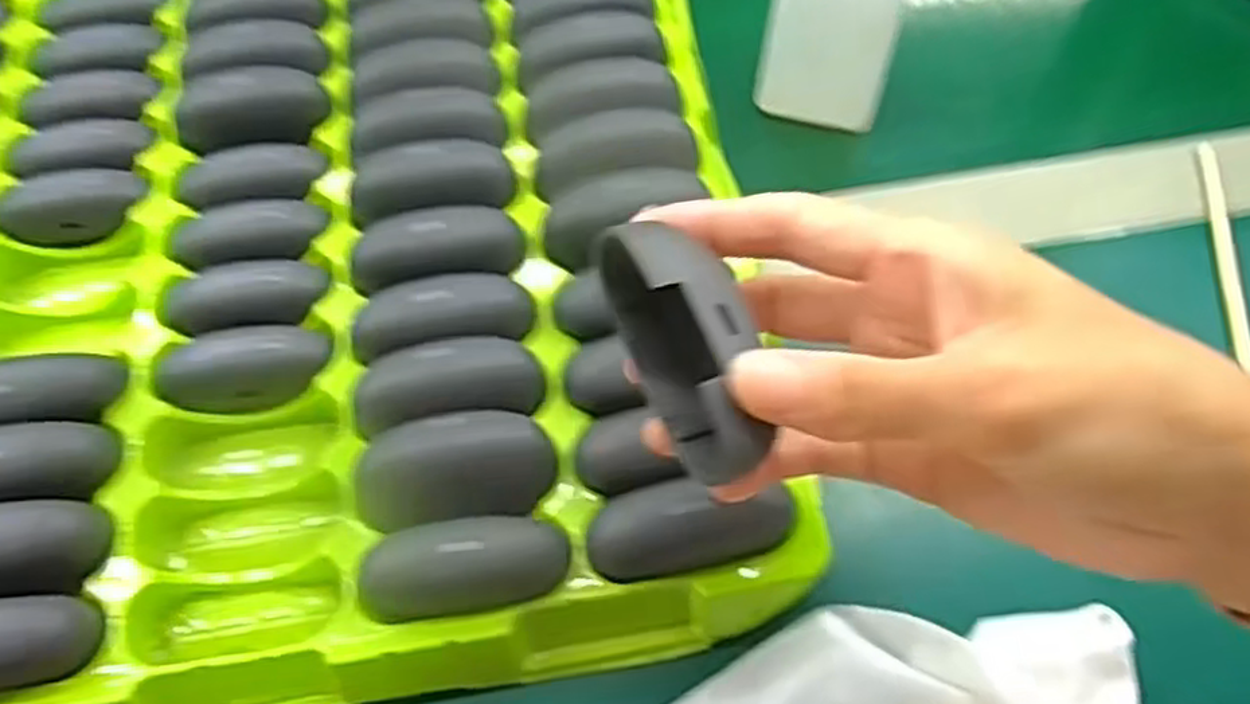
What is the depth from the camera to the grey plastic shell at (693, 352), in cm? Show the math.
Edges: (635, 221), (742, 478)
True size across the view: about 6.9 cm
Apparent size = sqrt((742 - 635)^2 + (478 - 221)^2) = 278 px
Focal length: about 930 px
Distance from the camera = focal length * true size / apparent size = 930 * 6.9 / 278 = 23.1 cm
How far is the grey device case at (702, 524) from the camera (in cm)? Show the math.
Edges: (586, 546), (793, 503)
True size across the view: about 6.8 cm
Apparent size = sqrt((793 - 586)^2 + (546 - 503)^2) = 211 px
Distance from the camera = focal length * true size / apparent size = 930 * 6.8 / 211 = 30.0 cm
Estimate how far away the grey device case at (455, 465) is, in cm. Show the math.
Edges: (354, 484), (556, 458)
True size across the view: about 6.8 cm
Apparent size = sqrt((556 - 354)^2 + (484 - 458)^2) = 204 px
Distance from the camera = focal length * true size / apparent size = 930 * 6.8 / 204 = 31.0 cm
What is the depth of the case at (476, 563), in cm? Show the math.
Edges: (357, 580), (569, 554)
True size across the view: about 6.7 cm
Apparent size = sqrt((569 - 357)^2 + (580 - 554)^2) = 214 px
Distance from the camera = focal length * true size / apparent size = 930 * 6.7 / 214 = 29.1 cm
